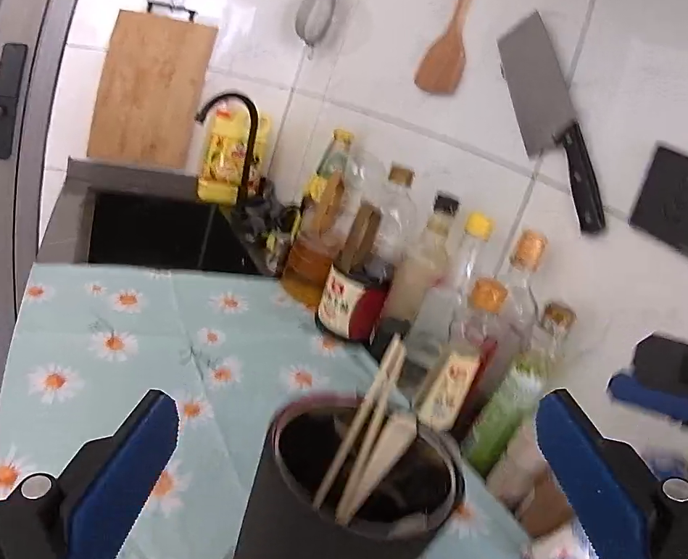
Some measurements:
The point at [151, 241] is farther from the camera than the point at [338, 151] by 25.4 cm.
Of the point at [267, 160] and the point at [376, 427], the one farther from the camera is the point at [267, 160].
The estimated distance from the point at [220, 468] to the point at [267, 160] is 91.7 cm.
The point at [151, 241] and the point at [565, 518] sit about 98.8 cm from each other.
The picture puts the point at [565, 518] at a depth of 33.9 cm.
